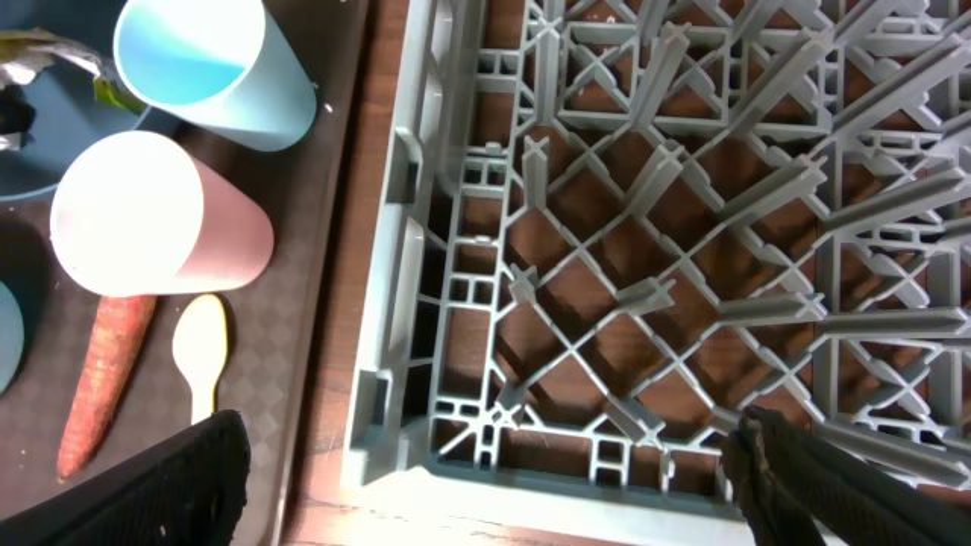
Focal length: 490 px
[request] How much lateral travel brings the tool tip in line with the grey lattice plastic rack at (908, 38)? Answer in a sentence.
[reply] In the left-right direction, the grey lattice plastic rack is displaced from the claw by 0.230 meters to the right.
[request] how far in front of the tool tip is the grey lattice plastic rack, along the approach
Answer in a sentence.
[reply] Looking down the gripper's axis, the fingertips are behind the grey lattice plastic rack by 0.224 meters.
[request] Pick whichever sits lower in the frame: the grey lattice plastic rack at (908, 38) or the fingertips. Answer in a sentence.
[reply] In the frame, the fingertips appear lower than the grey lattice plastic rack at (908, 38).
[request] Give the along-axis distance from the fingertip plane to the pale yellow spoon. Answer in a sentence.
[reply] The forward distance from the fingertips along the gripper's axis to the pale yellow spoon is 0.173 meters.
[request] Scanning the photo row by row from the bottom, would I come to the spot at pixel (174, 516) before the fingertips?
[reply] Yes.
